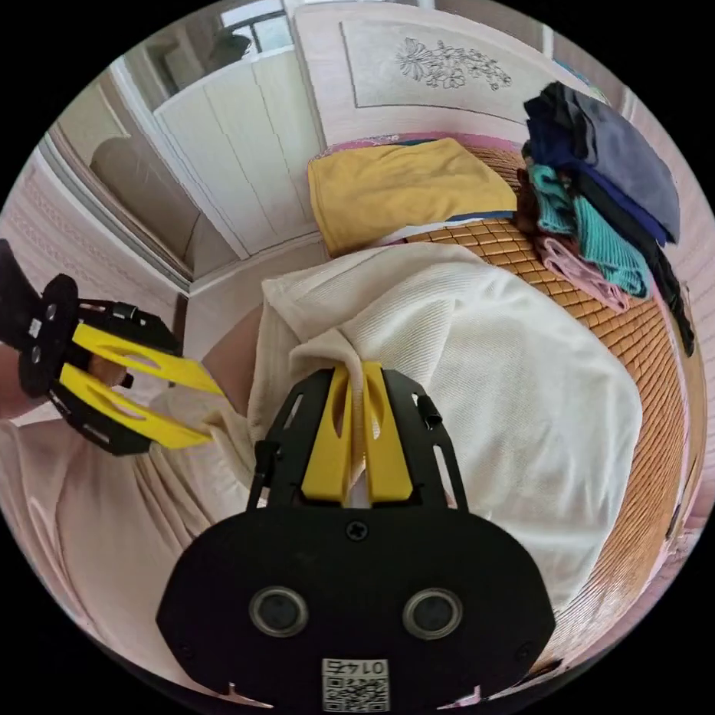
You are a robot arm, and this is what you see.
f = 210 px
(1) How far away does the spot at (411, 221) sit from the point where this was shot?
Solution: Approx. 27 centimetres
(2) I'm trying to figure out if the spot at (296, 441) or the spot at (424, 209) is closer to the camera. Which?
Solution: The spot at (296, 441)
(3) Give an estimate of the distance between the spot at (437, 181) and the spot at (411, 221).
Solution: Approx. 8 centimetres
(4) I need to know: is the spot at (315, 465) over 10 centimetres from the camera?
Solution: No
